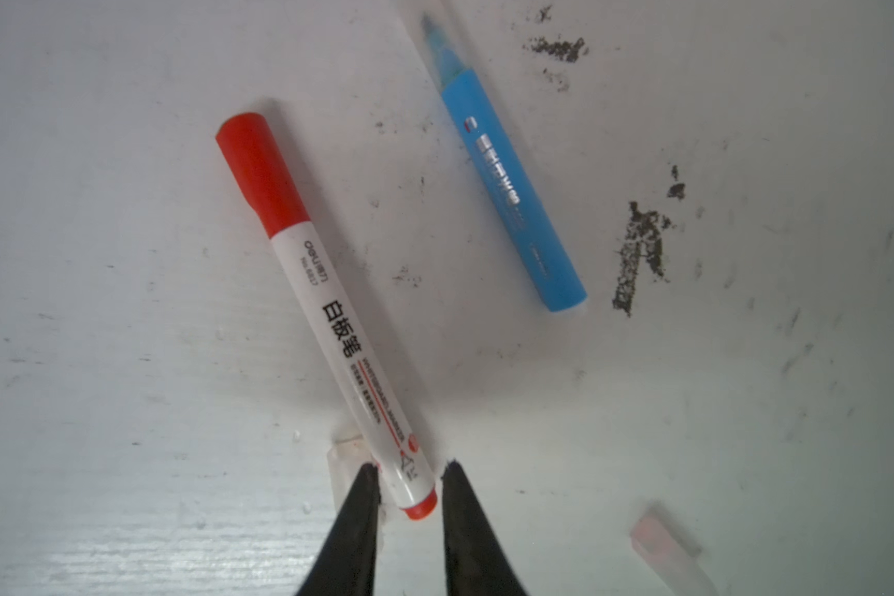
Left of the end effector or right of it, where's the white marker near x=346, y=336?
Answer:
Left
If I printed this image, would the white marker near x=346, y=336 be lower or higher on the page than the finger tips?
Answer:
Higher
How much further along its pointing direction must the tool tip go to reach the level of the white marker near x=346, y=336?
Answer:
4.0 cm
